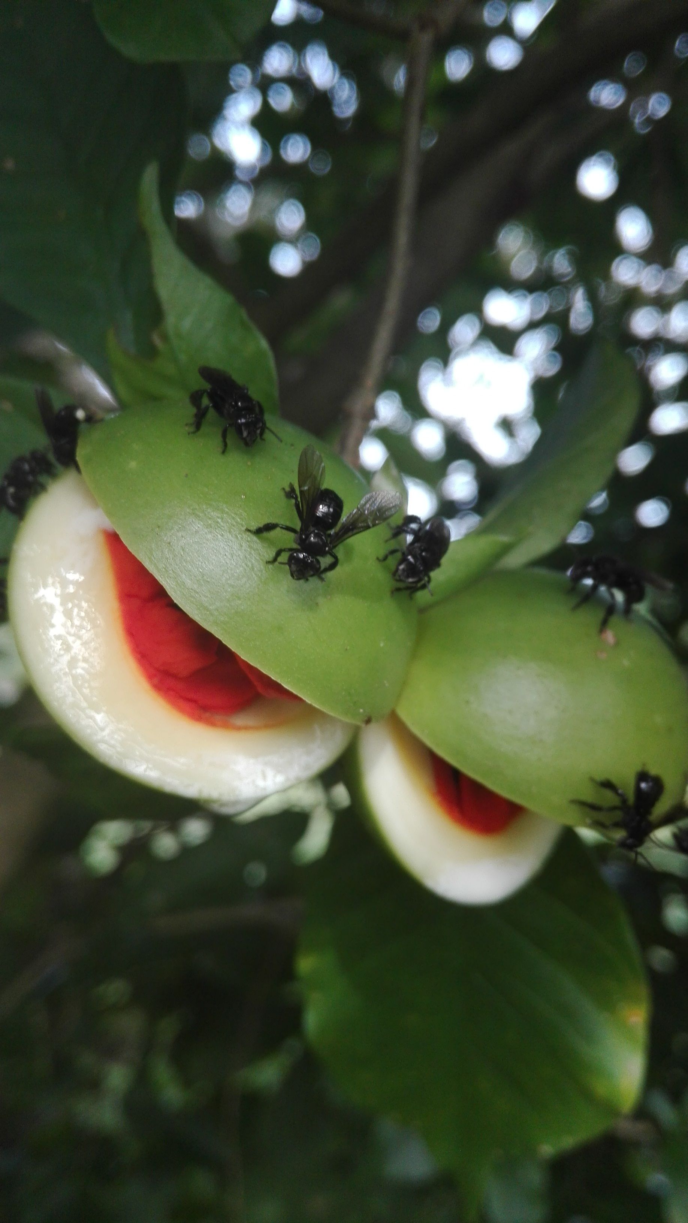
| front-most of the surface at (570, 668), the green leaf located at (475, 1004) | surface at (570, 668) |
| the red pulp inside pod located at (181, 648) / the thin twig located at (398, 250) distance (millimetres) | 44 |
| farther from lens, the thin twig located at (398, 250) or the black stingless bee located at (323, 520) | thin twig |
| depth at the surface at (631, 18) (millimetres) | 134 |
